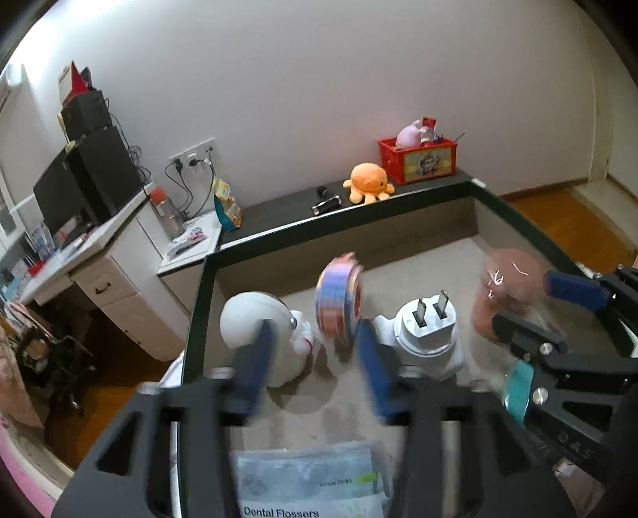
Subtracting the depth of the white plug-shaped block @ (427, 330) from that of pixel (156, 356) gives 895 millimeters.
Subtracting the depth of pixel (507, 368) from that of the dark-rimmed tray @ (207, 279) gives 78 millimeters.
Subtracting the depth of pixel (352, 214) from that of pixel (132, 273) gives 523 millimeters.
Subtracting the depth of pixel (363, 336) from that of pixel (296, 439) gives 22 millimeters.
